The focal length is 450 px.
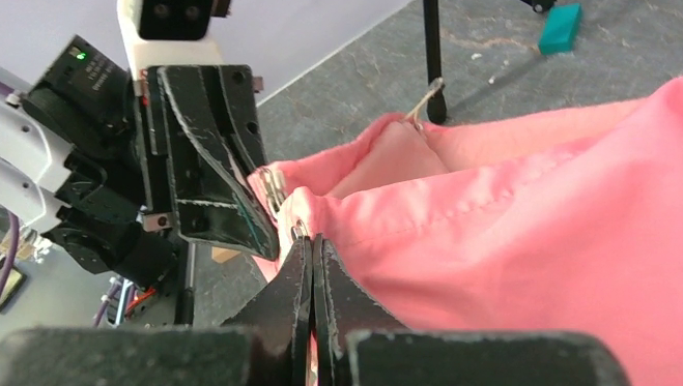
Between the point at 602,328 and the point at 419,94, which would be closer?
the point at 602,328

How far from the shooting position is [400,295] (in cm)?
15.7

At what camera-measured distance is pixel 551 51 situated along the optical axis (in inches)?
16.29

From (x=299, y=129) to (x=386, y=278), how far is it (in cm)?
43.1

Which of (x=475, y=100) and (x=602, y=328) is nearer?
(x=602, y=328)

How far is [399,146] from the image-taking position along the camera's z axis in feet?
0.775

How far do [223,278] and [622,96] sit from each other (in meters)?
0.399

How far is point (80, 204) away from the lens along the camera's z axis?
14.20 inches

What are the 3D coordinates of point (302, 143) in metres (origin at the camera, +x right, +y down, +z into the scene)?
(-0.048, -0.060, 0.544)

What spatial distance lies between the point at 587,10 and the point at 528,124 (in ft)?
0.608

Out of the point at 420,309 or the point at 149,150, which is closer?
the point at 420,309

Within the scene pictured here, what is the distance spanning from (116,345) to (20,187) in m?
0.446

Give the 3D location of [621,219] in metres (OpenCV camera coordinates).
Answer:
(0.110, 0.011, 0.182)

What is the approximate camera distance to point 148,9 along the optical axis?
24.1 centimetres

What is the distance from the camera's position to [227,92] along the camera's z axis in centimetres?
25.9

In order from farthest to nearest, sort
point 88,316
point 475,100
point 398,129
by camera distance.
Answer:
point 88,316, point 475,100, point 398,129

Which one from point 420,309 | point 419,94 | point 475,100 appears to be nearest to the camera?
point 420,309

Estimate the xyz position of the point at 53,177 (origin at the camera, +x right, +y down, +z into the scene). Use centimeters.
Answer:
(-22.8, -1.2, 34.1)

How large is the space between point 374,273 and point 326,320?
7.5 cm

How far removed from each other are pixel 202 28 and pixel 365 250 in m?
0.188

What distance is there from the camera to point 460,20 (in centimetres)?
52.1

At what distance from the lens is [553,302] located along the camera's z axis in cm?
17.1

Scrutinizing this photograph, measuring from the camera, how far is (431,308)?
15.9 cm
